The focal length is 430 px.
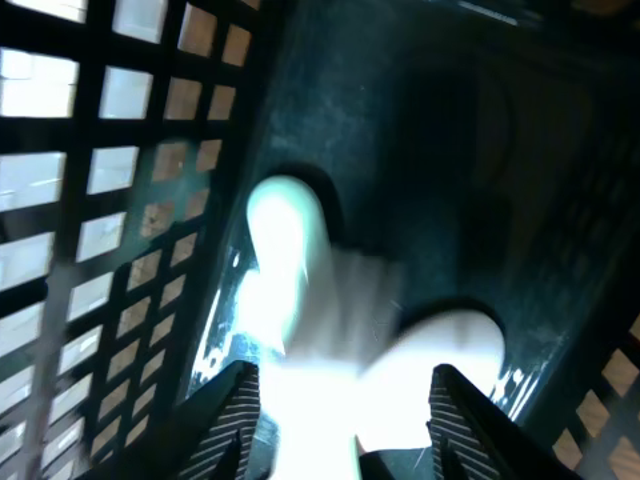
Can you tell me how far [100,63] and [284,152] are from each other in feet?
0.20

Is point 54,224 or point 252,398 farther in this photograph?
point 252,398

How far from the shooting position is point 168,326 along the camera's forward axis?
0.12 m

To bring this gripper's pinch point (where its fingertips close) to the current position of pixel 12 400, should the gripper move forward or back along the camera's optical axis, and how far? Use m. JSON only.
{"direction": "back", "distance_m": 0.022}

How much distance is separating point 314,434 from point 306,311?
4.0cm

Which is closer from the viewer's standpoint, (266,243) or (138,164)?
(138,164)

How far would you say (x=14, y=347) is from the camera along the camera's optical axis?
0.225 ft

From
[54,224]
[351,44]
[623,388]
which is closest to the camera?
[54,224]

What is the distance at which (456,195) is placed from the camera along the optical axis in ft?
0.36

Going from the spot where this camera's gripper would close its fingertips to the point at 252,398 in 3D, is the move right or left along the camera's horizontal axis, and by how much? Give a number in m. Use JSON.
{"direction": "left", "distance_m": 0.020}

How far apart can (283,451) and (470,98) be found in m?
0.12

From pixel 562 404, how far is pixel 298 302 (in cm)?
7.4

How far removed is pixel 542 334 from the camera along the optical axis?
0.12m

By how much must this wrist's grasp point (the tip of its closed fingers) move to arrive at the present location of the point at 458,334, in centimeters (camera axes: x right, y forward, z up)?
(3.3, 2.1, 0.9)

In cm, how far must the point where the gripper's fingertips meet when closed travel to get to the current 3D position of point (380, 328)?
3.1

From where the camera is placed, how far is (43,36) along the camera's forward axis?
0.05 m

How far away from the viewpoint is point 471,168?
0.355 ft

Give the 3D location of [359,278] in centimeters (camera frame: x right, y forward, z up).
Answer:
(1.1, 12.0, -1.0)

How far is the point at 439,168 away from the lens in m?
0.11

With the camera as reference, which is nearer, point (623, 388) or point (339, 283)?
point (623, 388)

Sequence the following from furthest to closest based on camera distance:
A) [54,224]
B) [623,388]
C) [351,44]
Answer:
[351,44] → [623,388] → [54,224]

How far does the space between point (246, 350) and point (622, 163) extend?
112 millimetres

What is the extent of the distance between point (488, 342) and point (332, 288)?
45 millimetres

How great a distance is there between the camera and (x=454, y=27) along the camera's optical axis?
10.2 cm

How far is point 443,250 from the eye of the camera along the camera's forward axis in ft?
0.38

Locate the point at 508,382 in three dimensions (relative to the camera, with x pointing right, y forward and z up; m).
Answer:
(0.053, 0.120, -0.040)

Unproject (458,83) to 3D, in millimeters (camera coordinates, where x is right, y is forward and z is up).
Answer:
(34, 104, 38)
